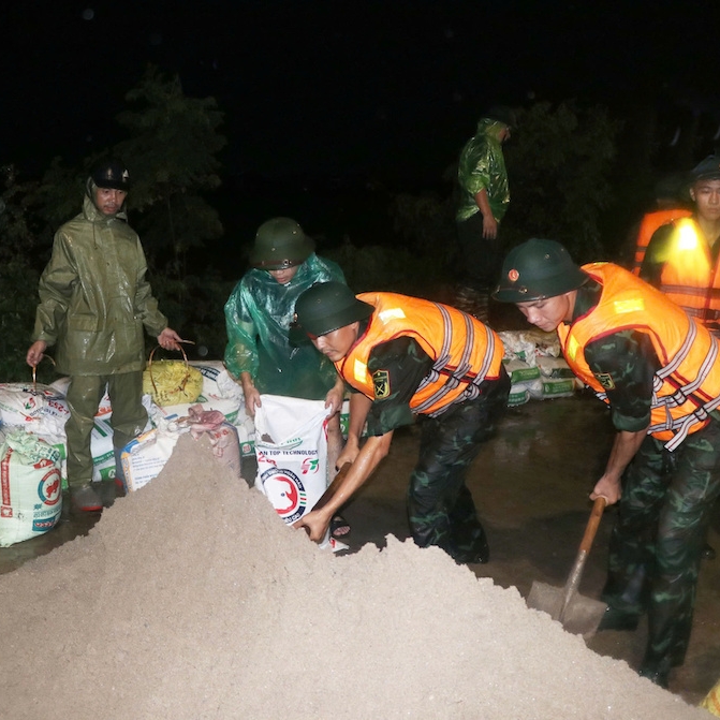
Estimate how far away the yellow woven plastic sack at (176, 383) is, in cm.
491.4
